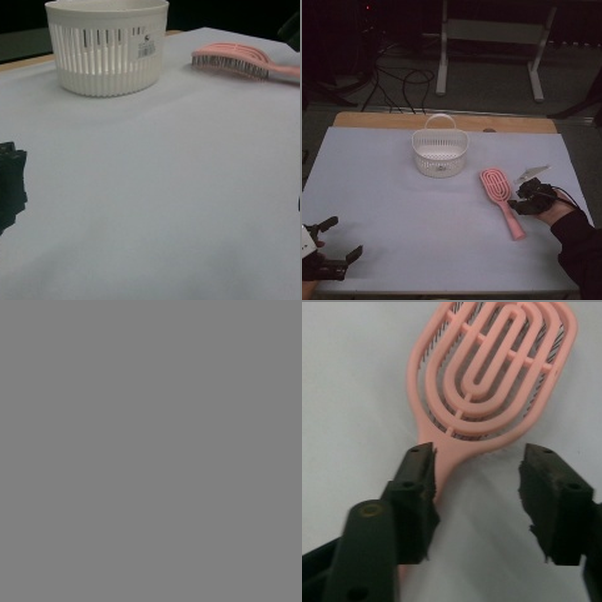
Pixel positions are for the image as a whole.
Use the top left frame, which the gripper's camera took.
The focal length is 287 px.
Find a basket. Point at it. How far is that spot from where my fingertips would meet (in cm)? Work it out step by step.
Where the fingertips would meet: at (157, 162), depth ≈ 11.4 cm
Basket: at (108, 45), depth ≈ 32.3 cm
Forward = object depth - fingertip depth = 32.3 - 11.4 = 20.9 cm
Right of the fingertips ≈ -3.7 cm
Down from the fingertips ≈ -11.9 cm
Total distance = √(forward² + right² + down²) = √(20.9² + (-3.7)² + (-11.9)²) = 24.3 cm
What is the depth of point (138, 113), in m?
0.327
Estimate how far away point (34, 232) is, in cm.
18.6
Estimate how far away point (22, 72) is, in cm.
43.5
